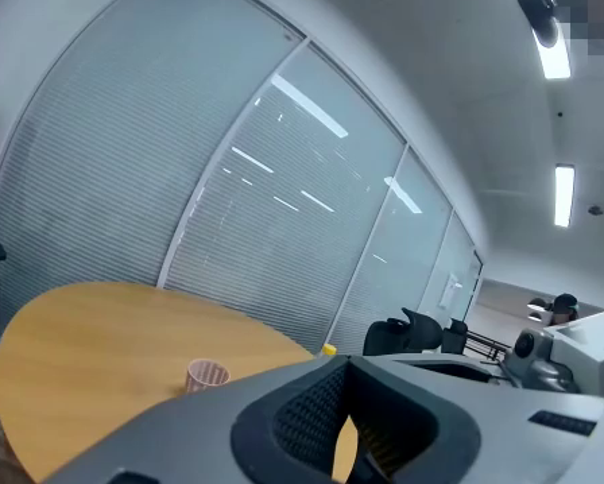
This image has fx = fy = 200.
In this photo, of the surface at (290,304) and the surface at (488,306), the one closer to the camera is the surface at (290,304).
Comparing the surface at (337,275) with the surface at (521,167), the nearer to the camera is the surface at (337,275).
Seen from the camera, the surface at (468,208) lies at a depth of 6.9 ft.
